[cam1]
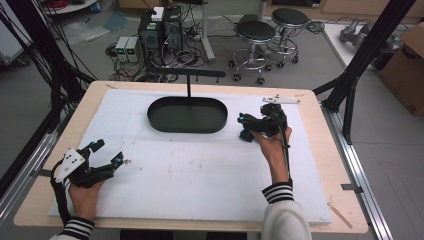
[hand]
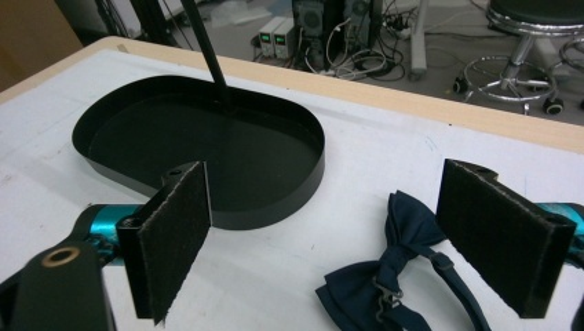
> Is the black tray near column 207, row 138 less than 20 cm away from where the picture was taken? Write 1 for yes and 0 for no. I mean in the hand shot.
0
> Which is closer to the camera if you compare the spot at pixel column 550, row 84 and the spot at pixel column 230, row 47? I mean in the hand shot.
Looks like the spot at pixel column 550, row 84.
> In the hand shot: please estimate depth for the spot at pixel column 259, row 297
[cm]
I'd estimate 22.0 cm.
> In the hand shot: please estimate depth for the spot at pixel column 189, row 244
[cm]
Roughly 7.9 cm.
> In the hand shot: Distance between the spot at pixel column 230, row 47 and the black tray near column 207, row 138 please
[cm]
That's roughly 170.6 cm.
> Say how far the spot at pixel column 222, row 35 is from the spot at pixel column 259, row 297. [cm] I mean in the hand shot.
Straight line: 208.1 cm.
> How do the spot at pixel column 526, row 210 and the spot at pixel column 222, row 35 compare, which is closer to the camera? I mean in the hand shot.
The spot at pixel column 526, row 210 sits closer.
